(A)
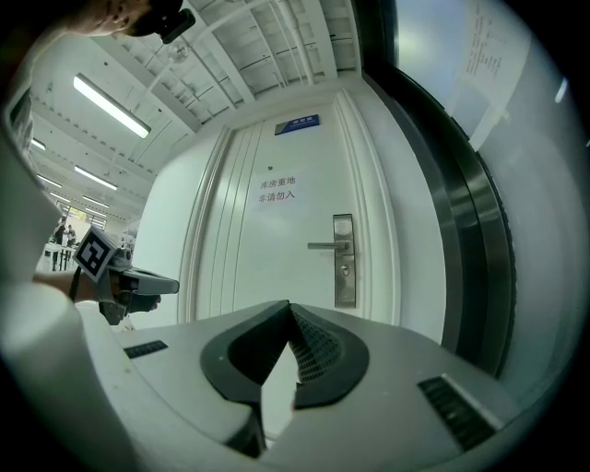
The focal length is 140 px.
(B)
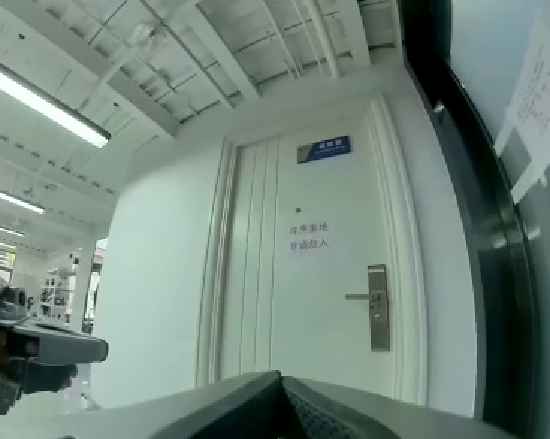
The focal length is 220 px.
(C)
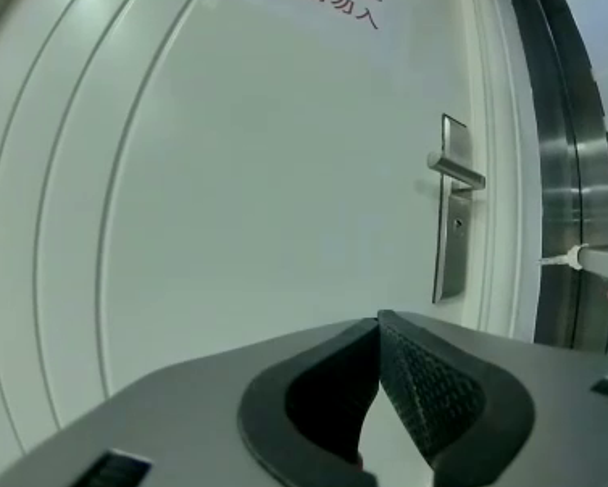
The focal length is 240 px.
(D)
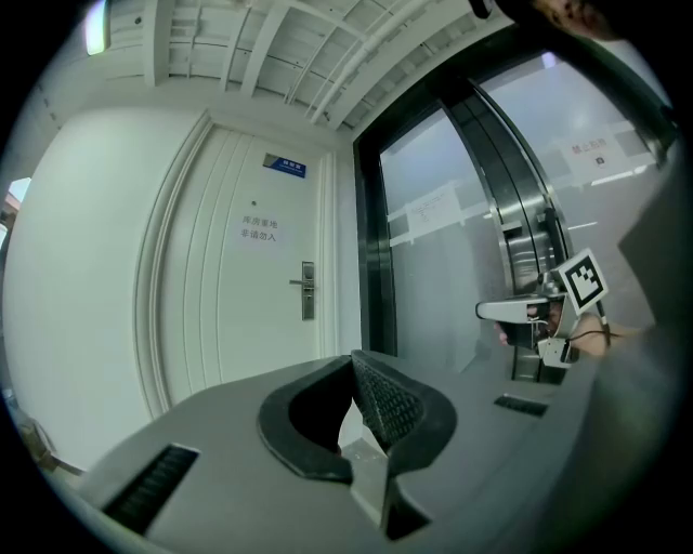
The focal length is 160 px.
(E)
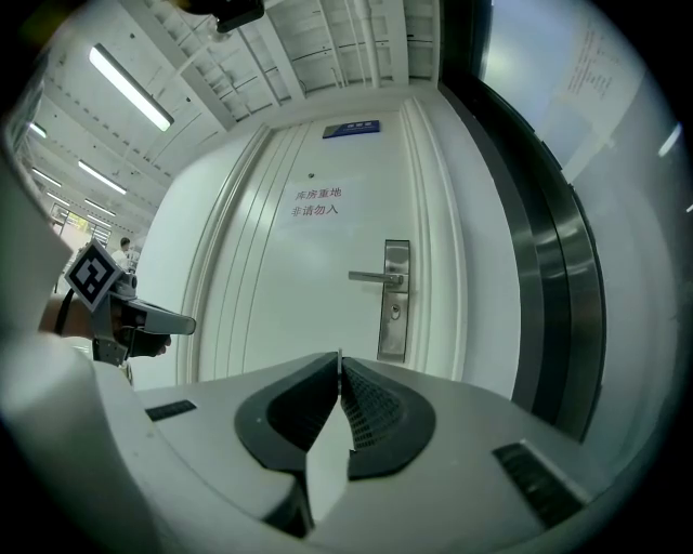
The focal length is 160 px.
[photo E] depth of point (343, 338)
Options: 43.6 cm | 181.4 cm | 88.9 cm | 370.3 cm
43.6 cm
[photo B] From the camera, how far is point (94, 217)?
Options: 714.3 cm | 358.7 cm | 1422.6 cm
358.7 cm
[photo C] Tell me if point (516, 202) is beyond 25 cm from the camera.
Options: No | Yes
Yes
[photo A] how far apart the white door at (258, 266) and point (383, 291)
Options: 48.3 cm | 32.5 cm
48.3 cm
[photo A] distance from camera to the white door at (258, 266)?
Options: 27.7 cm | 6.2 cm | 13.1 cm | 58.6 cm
58.6 cm
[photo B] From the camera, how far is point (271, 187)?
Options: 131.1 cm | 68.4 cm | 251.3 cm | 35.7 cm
131.1 cm
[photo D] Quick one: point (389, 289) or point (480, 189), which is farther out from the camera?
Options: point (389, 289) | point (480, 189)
point (389, 289)
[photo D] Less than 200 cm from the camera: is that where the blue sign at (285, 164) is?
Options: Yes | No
Yes
